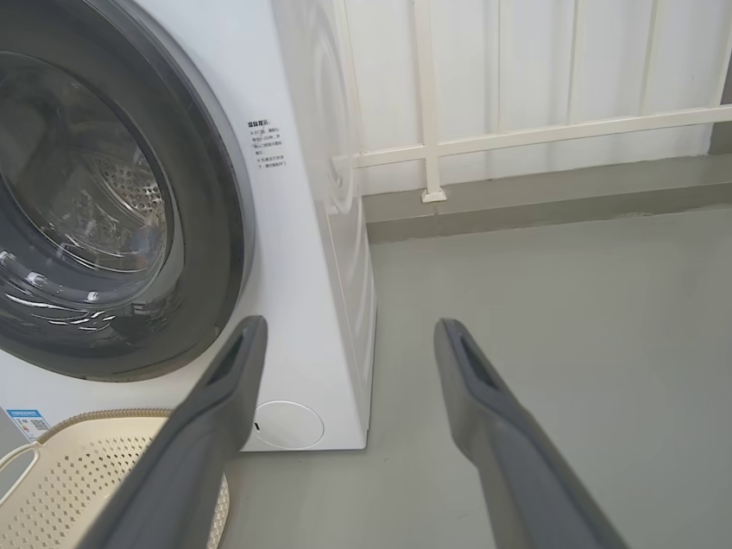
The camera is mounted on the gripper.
Work out how far pixel (580, 286) is from the camera's viewpoint. Give it in centimetres. Digits only. 94.8
how much farther is pixel (548, 99) compared to pixel (16, 53)
Give it in centimetres. Digits only. 82.1
Measure the straight-line distance from pixel (16, 53) to pixel (179, 278). Give it in centimetres. Digits only. 26.7
how far away is pixel (179, 278) from the camera in this shot
Give it in centimetres. Digits only. 45.2
Order pixel (614, 432) and pixel (494, 272) by distance to the camera: which is closest? pixel (614, 432)
For this image, determine the depth of pixel (29, 344). Give it in centimetres. Digits only. 50.9
Length of the straight line joining pixel (494, 272) and pixel (614, 432) (centimetres)? Digits only. 48.9
